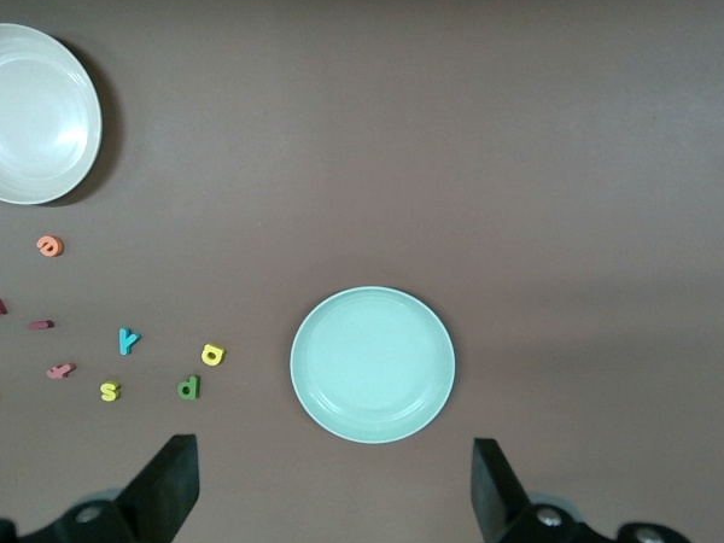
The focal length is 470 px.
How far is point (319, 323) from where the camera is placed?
574 mm

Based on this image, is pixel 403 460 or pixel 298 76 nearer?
pixel 298 76

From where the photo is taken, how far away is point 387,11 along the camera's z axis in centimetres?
52.6

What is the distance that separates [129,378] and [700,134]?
758 millimetres

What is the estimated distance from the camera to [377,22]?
528 mm

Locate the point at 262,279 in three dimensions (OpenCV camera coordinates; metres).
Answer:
(-0.123, 0.010, 0.581)

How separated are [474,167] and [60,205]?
0.511m

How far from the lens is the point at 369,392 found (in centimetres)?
58.9

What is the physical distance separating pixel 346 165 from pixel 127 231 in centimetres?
28.6

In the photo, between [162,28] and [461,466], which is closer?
[162,28]

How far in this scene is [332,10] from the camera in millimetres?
529

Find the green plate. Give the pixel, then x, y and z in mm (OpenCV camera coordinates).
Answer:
(373, 363), at (15, 115, 582)

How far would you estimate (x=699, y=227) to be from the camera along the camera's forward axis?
53.7 centimetres

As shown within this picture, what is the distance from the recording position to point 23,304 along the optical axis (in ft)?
1.996

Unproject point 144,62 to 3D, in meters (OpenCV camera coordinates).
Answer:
(-0.256, -0.246, 0.552)

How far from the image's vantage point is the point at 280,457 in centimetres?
61.7

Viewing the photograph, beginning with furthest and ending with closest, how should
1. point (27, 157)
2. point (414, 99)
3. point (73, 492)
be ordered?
1. point (73, 492)
2. point (27, 157)
3. point (414, 99)

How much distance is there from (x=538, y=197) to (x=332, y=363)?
320mm
